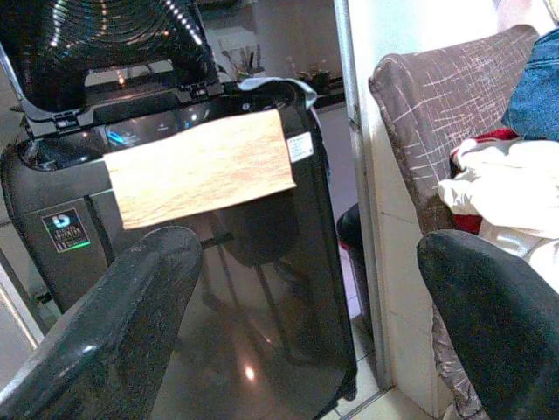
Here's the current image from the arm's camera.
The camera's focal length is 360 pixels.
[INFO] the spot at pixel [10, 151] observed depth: 52.0 centimetres
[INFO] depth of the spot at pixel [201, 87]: 83.2 centimetres
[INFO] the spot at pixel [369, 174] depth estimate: 78.5 centimetres
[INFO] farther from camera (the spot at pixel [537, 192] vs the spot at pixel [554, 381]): the spot at pixel [537, 192]
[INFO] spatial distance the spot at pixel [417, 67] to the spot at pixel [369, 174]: 31.4 centimetres
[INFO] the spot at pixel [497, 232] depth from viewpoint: 35.8 centimetres
